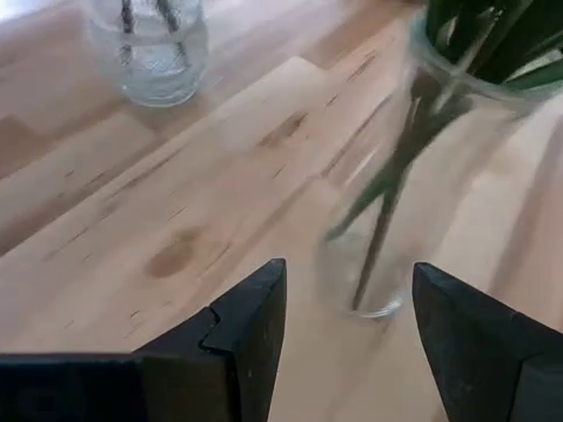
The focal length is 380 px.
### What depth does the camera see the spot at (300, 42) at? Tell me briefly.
The spot at (300, 42) has a depth from the camera of 346 mm.

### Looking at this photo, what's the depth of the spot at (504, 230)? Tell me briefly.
The spot at (504, 230) lies at roughly 240 mm from the camera.

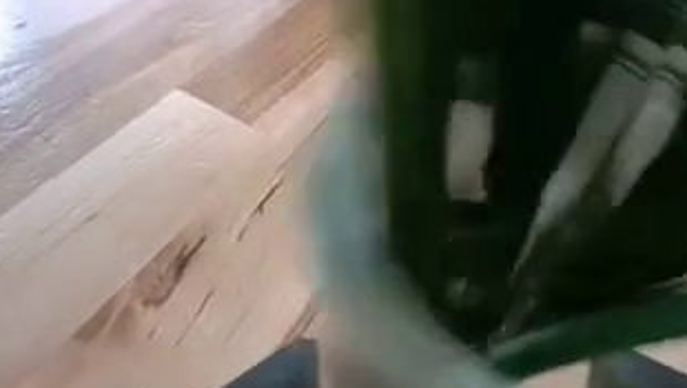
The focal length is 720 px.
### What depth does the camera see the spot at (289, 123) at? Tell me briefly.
The spot at (289, 123) has a depth from the camera of 279 mm.

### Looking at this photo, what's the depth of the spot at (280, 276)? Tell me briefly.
The spot at (280, 276) lies at roughly 224 mm from the camera.

